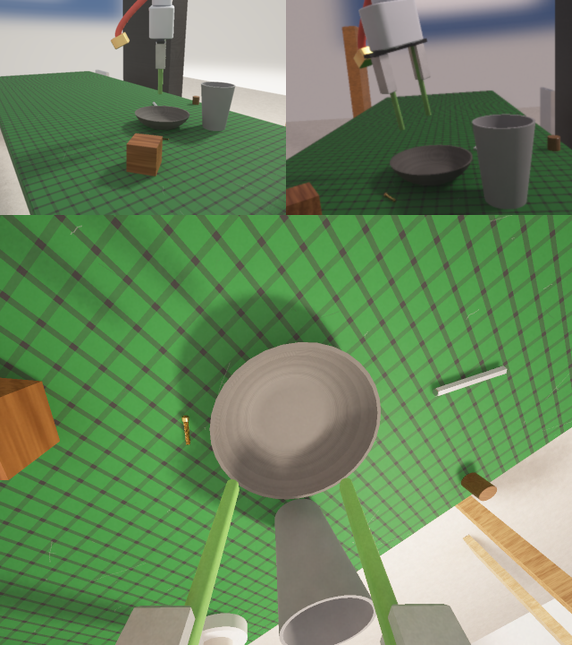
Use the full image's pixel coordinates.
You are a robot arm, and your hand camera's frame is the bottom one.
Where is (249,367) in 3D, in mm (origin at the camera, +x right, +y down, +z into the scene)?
(-26, -43, 165)

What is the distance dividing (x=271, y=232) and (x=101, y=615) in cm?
45.9

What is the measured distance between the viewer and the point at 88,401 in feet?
0.606

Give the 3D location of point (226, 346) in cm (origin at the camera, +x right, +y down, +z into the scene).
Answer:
(-4.6, -6.5, 18.5)

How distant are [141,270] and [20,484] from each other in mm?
210

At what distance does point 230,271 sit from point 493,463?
0.370 metres

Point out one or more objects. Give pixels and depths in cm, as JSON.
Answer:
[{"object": "cup", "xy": [317, 581], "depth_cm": 18.2}, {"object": "bowl", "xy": [295, 420], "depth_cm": 22.1}, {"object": "cylinder", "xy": [478, 486], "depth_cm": 28.9}, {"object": "bolt", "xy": [186, 429], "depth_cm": 20.5}]

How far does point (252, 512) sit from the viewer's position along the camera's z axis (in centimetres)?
26.9

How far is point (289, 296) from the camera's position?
17.7 cm

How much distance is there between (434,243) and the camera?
0.583 feet

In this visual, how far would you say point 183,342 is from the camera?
17.8cm

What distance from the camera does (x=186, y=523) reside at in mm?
260

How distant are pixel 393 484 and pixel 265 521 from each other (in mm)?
162

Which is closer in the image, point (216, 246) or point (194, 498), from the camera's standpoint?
point (216, 246)

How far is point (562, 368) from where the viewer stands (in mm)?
255

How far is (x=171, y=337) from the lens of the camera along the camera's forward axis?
17.5cm

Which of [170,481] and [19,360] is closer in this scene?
[19,360]

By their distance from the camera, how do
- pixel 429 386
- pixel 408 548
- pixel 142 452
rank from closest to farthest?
1. pixel 142 452
2. pixel 429 386
3. pixel 408 548
